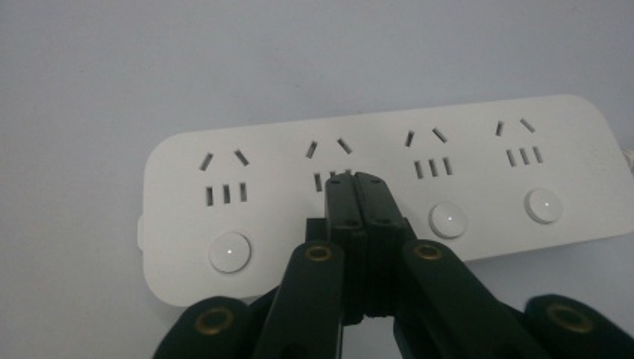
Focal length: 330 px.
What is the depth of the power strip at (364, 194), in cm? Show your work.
Actual size: about 20.1 cm
Edge pixels: (140, 225), (623, 160)
Size in the image = sqrt((623 - 140)^2 + (225 - 160)^2) = 487 px
Distance from the camera = focal length * actual size / size in the image = 330 * 20.1 / 487 = 13.6 cm
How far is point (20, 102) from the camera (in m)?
0.162
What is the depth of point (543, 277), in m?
0.154
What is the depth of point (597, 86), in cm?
19.2
